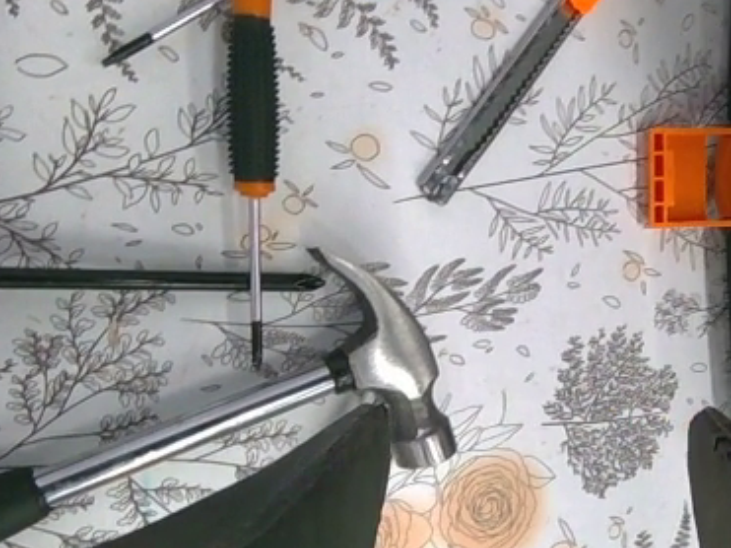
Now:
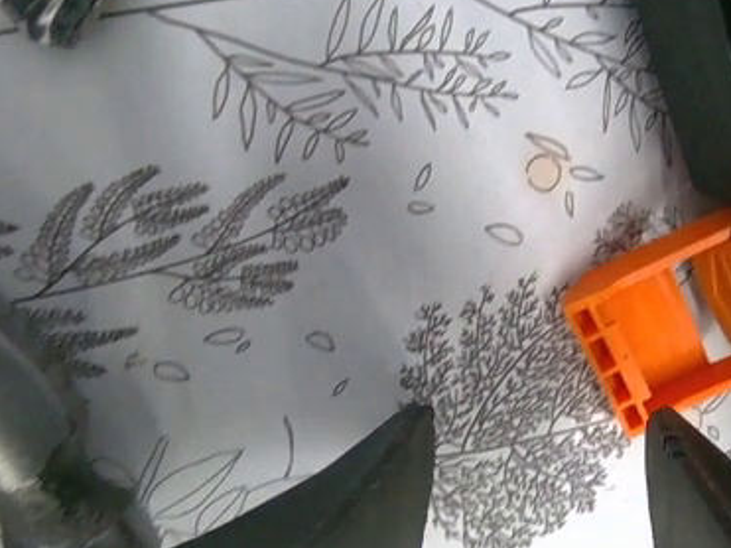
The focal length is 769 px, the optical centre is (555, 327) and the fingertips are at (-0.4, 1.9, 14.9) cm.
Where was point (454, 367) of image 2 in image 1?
[583, 372]
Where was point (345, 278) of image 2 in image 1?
[537, 319]
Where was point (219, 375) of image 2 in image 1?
[477, 364]
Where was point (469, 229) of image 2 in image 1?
[595, 298]
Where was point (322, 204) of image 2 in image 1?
[530, 280]
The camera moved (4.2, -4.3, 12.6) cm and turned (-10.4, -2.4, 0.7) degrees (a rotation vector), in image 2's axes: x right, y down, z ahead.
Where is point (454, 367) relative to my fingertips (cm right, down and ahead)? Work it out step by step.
Same point in image 1: (583, 372)
Lens distortion: small
With the camera's turn undone = (583, 372) rotated by (10.4, 2.4, -0.7) degrees = (615, 231)
Disparity in x = 615 - 454 = 161 px
Pixels from centre = 615 - 555 = 60 px
Depth = (focal length × move right - pixels from centre × move ahead) / disparity = (769 × 4.2 - 60 × 12.6) / 161 = (3229.8 - 756) / 161 = 2473.8 / 161 = 15.4 cm
Right of the camera = (x - centre x) × depth / focal length = (454 - 555) × 15.4 / 769 = -2.0 cm
Down from the camera = (y - centre y) × depth / focal length = (367 - 327) × 15.4 / 769 = 0.8 cm
Offset = (right, down, depth) - fingertips = (-2.0, 0.8, 15.4) - (-0.4, 1.9, 14.9) = (-1.6, -1.1, 0.5) cm
If I closed now, would that point be between the fingertips? maybe
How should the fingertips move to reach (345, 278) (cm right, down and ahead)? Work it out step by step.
Same point in image 1: (537, 319)
Lens distortion: small
With the camera's turn undone = (537, 319) rotated by (10.4, 2.4, -0.7) degrees = (568, 178)
Disparity in x = 568 - 345 = 223 px
Pixels from centre = 568 - 555 = 13 px
Depth = (focal length × move right - pixels from centre × move ahead) / disparity = (769 × 4.2 - 13 × 12.6) / 223 = (3229.8 - 163.8) / 223 = 3066 / 223 = 13.7 cm
Right of the camera = (x - centre x) × depth / focal length = (345 - 555) × 13.7 / 769 = -3.7 cm
Down from the camera = (y - centre y) × depth / focal length = (278 - 327) × 13.7 / 769 = -0.9 cm
Offset = (right, down, depth) - fingertips = (-3.7, -0.9, 13.7) - (-0.4, 1.9, 14.9) = (-3.3, -2.8, -1.2) cm
If I closed now, would that point be between the fingertips? no
